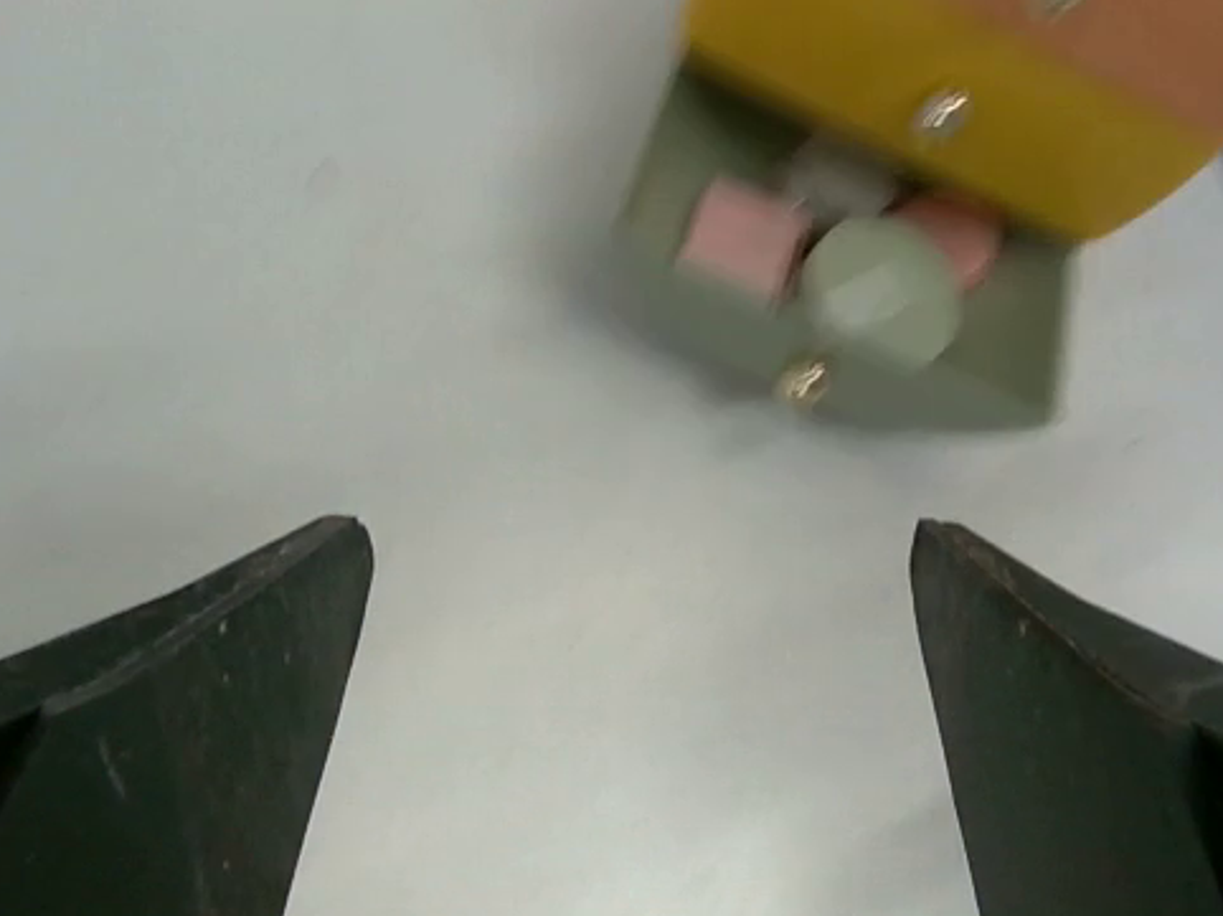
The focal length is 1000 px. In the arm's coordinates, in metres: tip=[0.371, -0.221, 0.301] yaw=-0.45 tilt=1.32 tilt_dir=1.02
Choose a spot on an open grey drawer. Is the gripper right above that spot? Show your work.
Open grey drawer: pixel (955, 376)
Going straight down, the gripper lands at: (410, 742)
Error right in the image ~ 0.198 m
Error up in the image ~ 0.146 m
Image right, in the arm's axes = (cos(yaw), sin(yaw)) = (cos(-0.45), sin(-0.45)) = (0.900, -0.435)
Image up, in the arm's axes = (-sin(yaw), cos(yaw)) = (0.435, 0.900)
Move = error right * image right + error up * image up = 0.198 * (0.900, -0.435) + 0.146 * (0.435, 0.900) = (0.242, 0.045) m
Goal = tip + move = (0.371, -0.221) + (0.242, 0.045) = (0.613, -0.176) m
Length of the move = sqrt(0.242**2 + 0.045**2) = 0.246 m
Lined up (within 0.02 m)? 0.246 >= 0.02, so no
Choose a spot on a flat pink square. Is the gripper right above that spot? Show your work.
Flat pink square: pixel (742, 229)
Going straight down, the gripper lands at: (410, 742)
Error right in the image ~ 0.120 m
Error up in the image ~ 0.228 m
Image right, in the arm's axes = (cos(yaw), sin(yaw)) = (cos(-0.45), sin(-0.45)) = (0.900, -0.435)
Image up, in the arm's axes = (-sin(yaw), cos(yaw)) = (0.435, 0.900)
Move = error right * image right + error up * image up = 0.120 * (0.900, -0.435) + 0.228 * (0.435, 0.900) = (0.207, 0.153) m
Goal = tip + move = (0.371, -0.221) + (0.207, 0.153) = (0.578, -0.068) m
Length of the move = sqrt(0.207**2 + 0.153**2) = 0.257 m
Lined up (within 0.02 m)? 0.257 >= 0.02, so no
